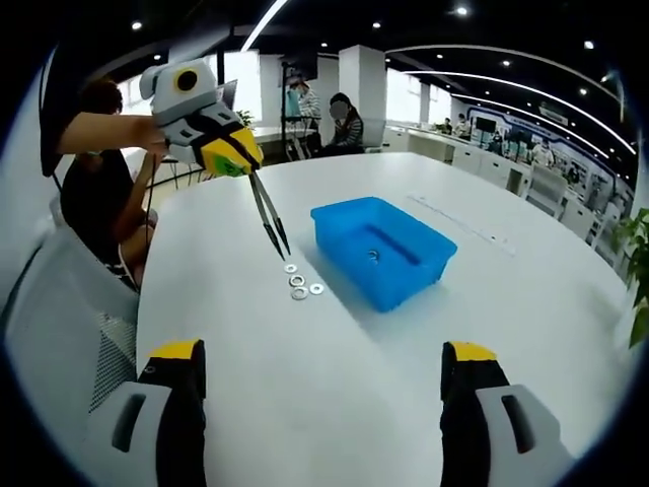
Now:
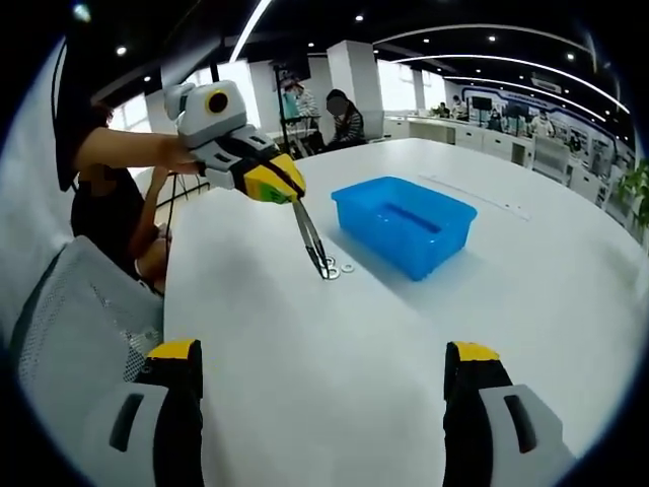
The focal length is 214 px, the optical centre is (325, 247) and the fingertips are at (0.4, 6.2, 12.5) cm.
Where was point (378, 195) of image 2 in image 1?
[360, 216]
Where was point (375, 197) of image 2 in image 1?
[356, 218]
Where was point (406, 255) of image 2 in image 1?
[376, 284]
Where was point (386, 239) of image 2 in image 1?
[360, 265]
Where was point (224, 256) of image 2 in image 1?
[201, 256]
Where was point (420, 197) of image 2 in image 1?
[402, 223]
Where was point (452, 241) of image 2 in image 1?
[427, 275]
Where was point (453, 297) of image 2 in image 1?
[419, 333]
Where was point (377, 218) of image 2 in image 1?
[354, 241]
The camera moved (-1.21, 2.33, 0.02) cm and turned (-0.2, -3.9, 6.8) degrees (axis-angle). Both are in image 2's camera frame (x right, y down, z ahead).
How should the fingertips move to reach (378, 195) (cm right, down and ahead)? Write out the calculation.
Match in image 1: (360, 216)
Lens distortion: too large to triangulate
Estimated depth ≈ 33.5 cm
Right of the camera ≈ 8.6 cm
Down from the camera ≈ -8.5 cm
Offset = (right, down, depth) - fingertips = (8.6, -8.5, 33.5) - (0.4, 6.2, 12.5) = (8.2, -14.7, 21.0) cm
Between the fingers? no
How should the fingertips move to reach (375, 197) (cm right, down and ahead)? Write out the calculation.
Match in image 1: (356, 218)
Lens distortion: too large to triangulate
Estimated depth ≈ 33.3 cm
Right of the camera ≈ 8.1 cm
Down from the camera ≈ -8.1 cm
Offset = (right, down, depth) - fingertips = (8.1, -8.1, 33.3) - (0.4, 6.2, 12.5) = (7.7, -14.3, 20.8) cm
Between the fingers? no
